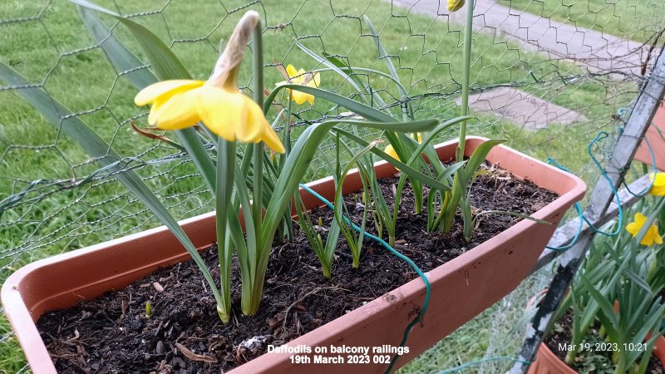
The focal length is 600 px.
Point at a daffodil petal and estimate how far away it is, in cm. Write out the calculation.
Pixel: (165, 90)
Edge pixels: (134, 99), (204, 81)
Apparent size = √((204 - 134)² + (99 - 81)²) = 72 px
Real size ≈ 4.5 cm
Distance from the camera = focal length · real size / apparent size = 600 · 4.5 / 72 = 37.5 cm
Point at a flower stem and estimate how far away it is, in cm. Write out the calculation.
Pixel: (257, 146)
Edge pixels: (257, 22), (260, 246)
Apparent size = √((260 - 257)² + (246 - 22)²) = 224 px
Real size ≈ 18.5 cm
Distance from the camera = focal length · real size / apparent size = 600 · 18.5 / 224 = 49.6 cm
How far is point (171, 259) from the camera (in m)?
0.625
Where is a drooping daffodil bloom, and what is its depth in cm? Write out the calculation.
Pixel: (210, 102)
Edge pixels: (140, 91), (262, 112)
Apparent size = √((262 - 140)² + (112 - 91)²) = 124 px
Real size ≈ 7.4 cm
Distance from the camera = focal length · real size / apparent size = 600 · 7.4 / 124 = 35.8 cm
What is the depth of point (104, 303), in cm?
57.7
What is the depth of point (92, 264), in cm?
57.3
